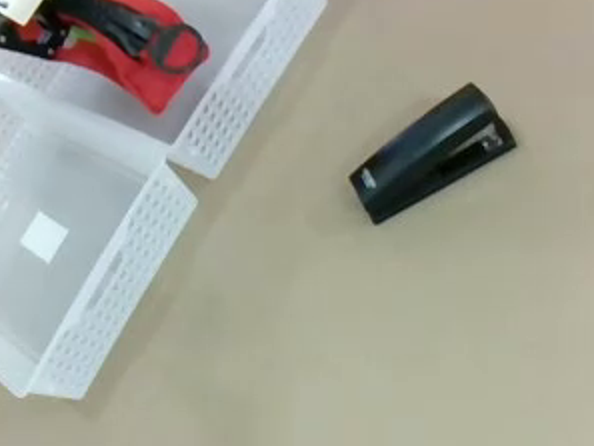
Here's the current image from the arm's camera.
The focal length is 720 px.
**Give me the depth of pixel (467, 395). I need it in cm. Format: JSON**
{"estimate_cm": 45.4}

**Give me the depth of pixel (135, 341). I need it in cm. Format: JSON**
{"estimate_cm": 57.0}

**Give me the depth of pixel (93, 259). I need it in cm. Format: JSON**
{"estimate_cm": 61.7}

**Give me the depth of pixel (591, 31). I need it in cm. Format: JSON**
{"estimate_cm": 52.1}

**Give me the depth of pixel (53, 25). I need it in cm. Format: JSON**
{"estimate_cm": 56.8}

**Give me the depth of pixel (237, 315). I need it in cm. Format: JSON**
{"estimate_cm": 54.3}

